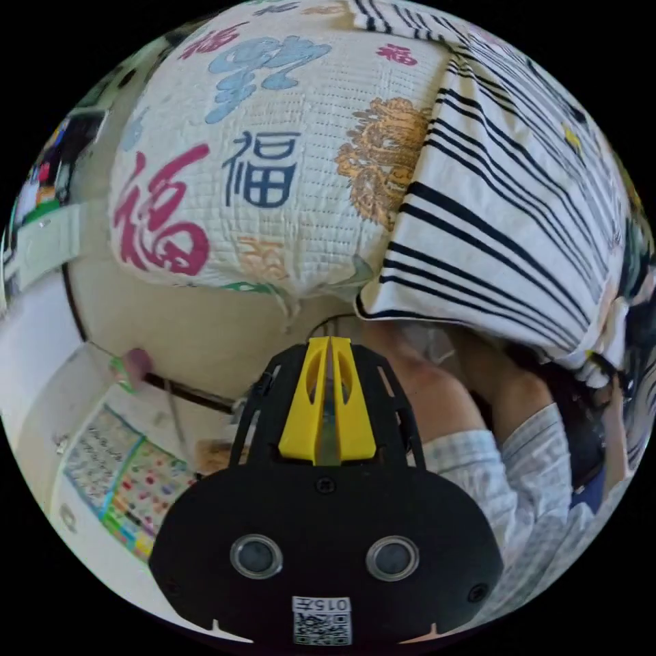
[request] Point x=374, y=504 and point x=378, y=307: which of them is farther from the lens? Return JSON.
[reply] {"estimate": "point x=378, y=307"}
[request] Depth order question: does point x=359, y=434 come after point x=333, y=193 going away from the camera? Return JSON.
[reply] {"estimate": false}
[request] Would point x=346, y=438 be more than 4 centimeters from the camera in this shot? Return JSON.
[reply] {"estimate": true}
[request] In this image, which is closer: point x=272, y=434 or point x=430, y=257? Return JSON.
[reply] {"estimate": "point x=272, y=434"}
